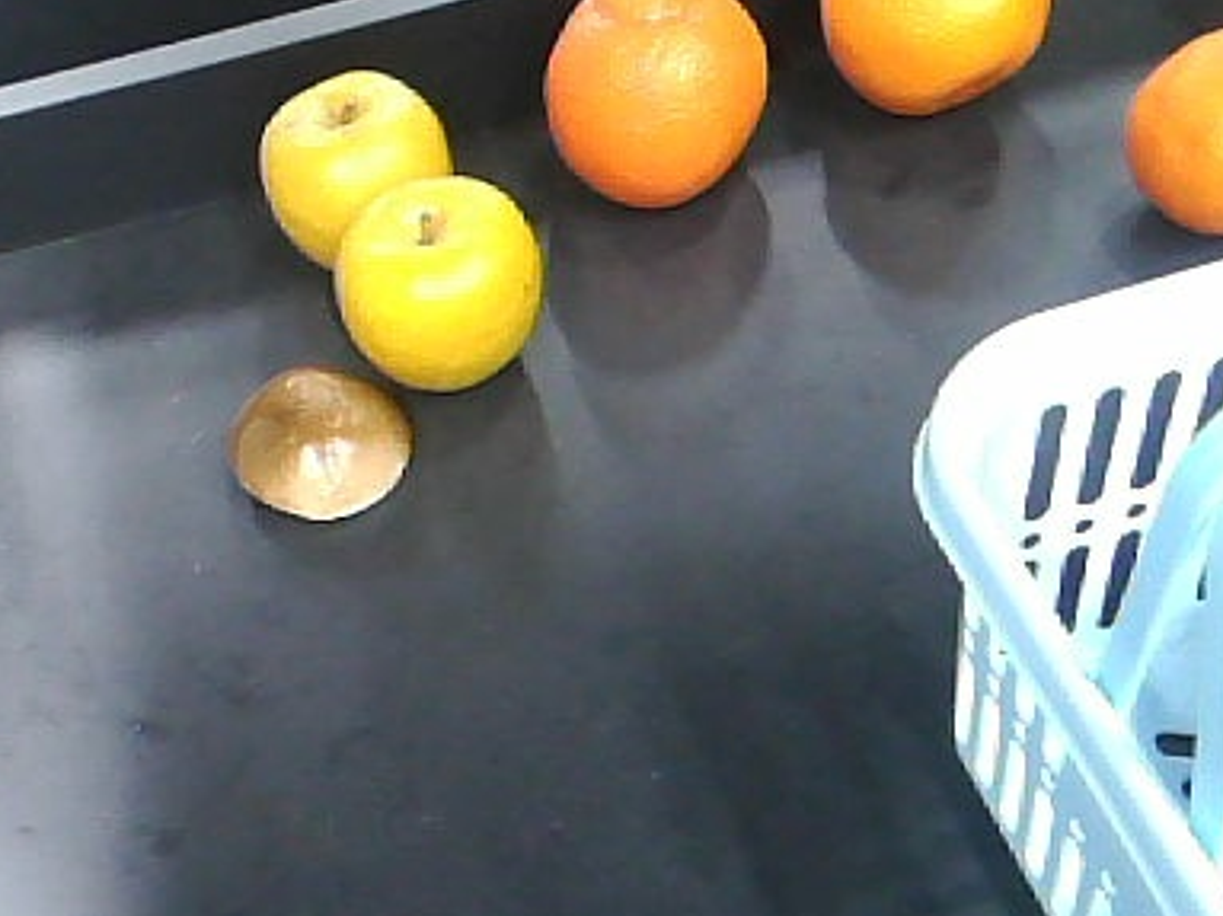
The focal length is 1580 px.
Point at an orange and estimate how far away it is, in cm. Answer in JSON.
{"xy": [659, 62], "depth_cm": 63.3}
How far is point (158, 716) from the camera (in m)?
0.57
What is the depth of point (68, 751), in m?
0.57
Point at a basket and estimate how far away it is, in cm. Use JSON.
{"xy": [1144, 432], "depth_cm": 48.3}
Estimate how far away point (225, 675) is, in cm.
57.9
